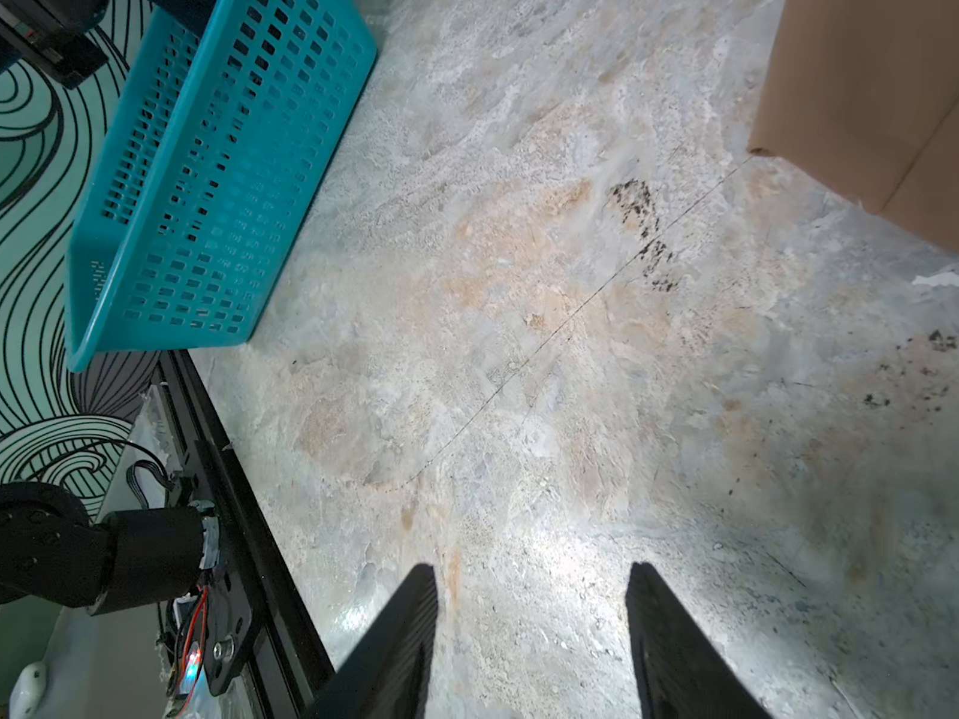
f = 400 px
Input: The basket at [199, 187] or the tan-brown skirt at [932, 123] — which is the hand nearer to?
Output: The tan-brown skirt.
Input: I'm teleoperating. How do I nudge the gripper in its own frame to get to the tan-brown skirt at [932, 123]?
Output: Right: 127 mm, up: 93 mm, forward: 78 mm.
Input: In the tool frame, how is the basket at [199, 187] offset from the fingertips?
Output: Left: 231 mm, up: 61 mm, forward: 249 mm.
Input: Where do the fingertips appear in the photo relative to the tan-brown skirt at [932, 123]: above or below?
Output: Below.
